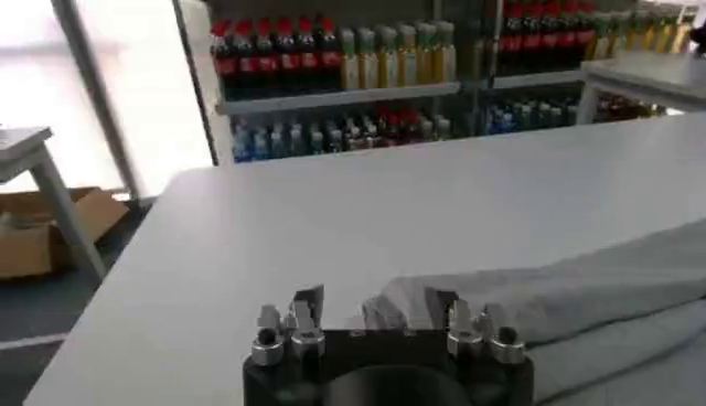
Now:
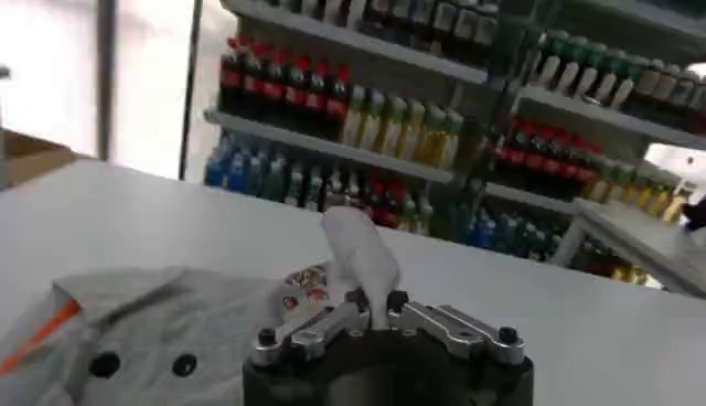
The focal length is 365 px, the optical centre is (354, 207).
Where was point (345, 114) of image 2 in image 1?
[342, 61]
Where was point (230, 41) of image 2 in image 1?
[213, 31]
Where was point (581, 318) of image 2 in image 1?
[626, 156]
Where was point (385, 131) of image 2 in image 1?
[384, 64]
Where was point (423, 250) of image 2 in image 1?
[475, 149]
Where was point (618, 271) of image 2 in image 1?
[639, 116]
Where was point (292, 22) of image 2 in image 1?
out of view
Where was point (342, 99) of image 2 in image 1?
[335, 48]
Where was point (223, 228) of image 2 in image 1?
[318, 183]
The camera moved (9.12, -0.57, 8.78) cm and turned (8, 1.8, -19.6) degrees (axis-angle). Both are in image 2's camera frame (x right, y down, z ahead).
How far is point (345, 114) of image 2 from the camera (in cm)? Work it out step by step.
Same point in image 1: (342, 61)
Lens distortion: small
Corrected for the turn = (342, 61) rotated by (-8, -1.8, 19.6) degrees = (371, 119)
Shift in x = 371 − 345 = 26 px
Pixels from centre = 371 − 354 = 17 px
Depth = (focal length × move right − pixels from centre × move ahead) ÷ shift = (365 × 9.12 − 17 × 8.78) ÷ 26 = (3328.8 − 149.26) ÷ 26 = 3179.54 ÷ 26 = 122.3 cm
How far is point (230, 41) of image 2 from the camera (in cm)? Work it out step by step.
Same point in image 1: (213, 31)
Lens distortion: small
Corrected for the turn = (213, 31) rotated by (-8, -1.8, 19.6) degrees = (265, 52)
Shift in x = 265 − 230 = 35 px
Pixels from centre = 265 − 354 = -89 px
Depth = (focal length × move right − pixels from centre × move ahead) ÷ shift = (365 × 9.12 − (-89) × 8.78) ÷ 35 = (3328.8 − (-781.42)) ÷ 35 = 4110.22 ÷ 35 = 117.4 cm
